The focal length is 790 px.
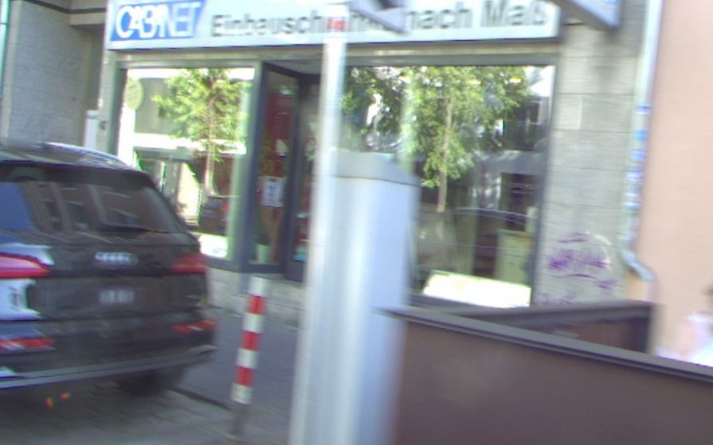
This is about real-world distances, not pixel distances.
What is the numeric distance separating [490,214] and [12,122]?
725 centimetres

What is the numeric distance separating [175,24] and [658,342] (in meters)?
7.98

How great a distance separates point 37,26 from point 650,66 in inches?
399

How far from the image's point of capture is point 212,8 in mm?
9774

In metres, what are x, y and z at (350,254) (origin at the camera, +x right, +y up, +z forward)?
(-0.02, -0.15, 3.93)

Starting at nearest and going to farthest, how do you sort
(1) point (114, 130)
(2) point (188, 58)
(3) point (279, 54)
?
(3) point (279, 54)
(2) point (188, 58)
(1) point (114, 130)

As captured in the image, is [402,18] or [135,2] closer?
[402,18]

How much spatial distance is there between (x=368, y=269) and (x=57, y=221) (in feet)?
6.48

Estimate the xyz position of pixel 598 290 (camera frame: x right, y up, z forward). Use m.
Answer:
(2.03, -0.55, 6.38)

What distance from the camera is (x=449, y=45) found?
300 inches

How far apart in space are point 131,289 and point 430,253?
466 centimetres

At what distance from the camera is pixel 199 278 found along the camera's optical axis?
5.37 m

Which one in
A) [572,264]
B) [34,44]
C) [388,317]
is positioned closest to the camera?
[388,317]

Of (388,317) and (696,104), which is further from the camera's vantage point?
(696,104)

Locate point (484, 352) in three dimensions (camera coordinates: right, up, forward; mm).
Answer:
(1169, -1141, 7120)

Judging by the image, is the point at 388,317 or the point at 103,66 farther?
the point at 103,66

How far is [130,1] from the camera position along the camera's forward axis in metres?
10.9

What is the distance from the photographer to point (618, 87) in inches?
251

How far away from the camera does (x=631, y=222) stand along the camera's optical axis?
20.1 ft

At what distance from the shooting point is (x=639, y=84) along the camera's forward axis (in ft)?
20.4

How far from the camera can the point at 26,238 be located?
455 cm

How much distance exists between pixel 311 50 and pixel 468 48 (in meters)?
2.04

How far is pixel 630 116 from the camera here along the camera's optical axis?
6.28 m
